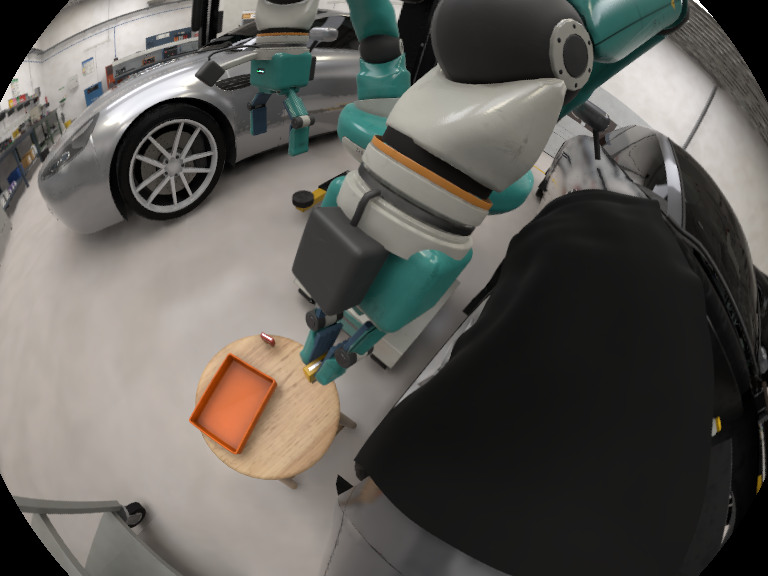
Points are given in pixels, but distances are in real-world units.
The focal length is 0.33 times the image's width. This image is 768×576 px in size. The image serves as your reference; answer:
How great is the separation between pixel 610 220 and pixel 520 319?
30.6 cm

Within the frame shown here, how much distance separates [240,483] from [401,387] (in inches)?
27.53

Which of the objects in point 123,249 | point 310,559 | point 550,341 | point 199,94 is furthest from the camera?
point 123,249

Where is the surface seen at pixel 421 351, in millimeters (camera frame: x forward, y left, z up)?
(1043, -156, -265)

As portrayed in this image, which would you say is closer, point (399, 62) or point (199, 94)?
point (399, 62)

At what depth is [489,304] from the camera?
400 mm

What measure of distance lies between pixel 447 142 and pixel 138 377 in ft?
4.06

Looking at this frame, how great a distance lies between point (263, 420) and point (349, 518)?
0.787 feet

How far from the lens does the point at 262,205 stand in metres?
1.36

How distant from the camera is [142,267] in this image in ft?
3.04

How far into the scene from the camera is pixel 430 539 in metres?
0.14

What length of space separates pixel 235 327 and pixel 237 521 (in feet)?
2.46

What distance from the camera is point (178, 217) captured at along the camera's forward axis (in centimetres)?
114.8

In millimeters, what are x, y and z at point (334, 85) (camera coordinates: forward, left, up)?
(1403, 351, 1434)

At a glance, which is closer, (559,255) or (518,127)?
(518,127)

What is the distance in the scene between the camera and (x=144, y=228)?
41.75 inches

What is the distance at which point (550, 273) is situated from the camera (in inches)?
11.13

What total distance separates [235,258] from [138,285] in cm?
57.1

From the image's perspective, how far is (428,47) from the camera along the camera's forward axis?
2.723 ft

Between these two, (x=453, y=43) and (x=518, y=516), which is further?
(x=518, y=516)

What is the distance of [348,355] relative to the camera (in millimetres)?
159

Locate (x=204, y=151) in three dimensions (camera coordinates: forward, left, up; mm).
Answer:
(1070, 1025, 779)

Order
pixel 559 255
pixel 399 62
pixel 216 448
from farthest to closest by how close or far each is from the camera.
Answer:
pixel 399 62
pixel 216 448
pixel 559 255
